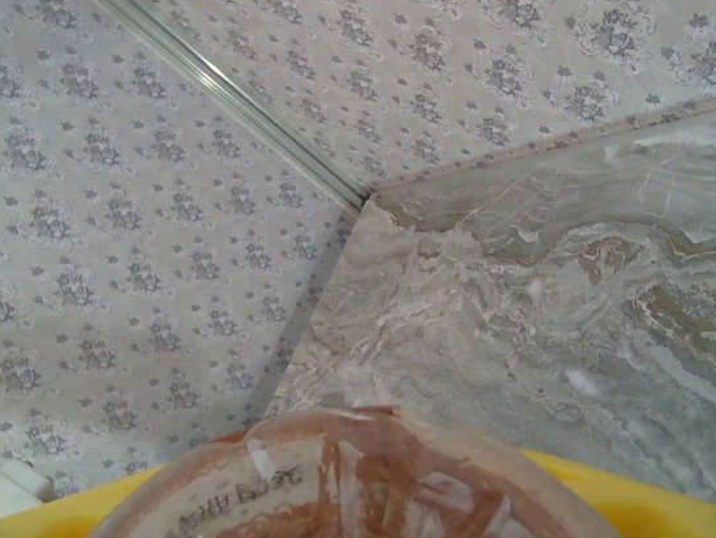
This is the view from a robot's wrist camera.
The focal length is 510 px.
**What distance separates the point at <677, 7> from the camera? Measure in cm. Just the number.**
41.1

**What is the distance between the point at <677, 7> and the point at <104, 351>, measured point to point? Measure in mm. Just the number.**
702

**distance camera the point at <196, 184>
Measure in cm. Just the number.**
73.2

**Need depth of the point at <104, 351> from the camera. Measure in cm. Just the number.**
64.8

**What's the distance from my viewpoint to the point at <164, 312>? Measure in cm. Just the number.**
69.8

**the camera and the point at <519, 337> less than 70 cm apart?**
yes

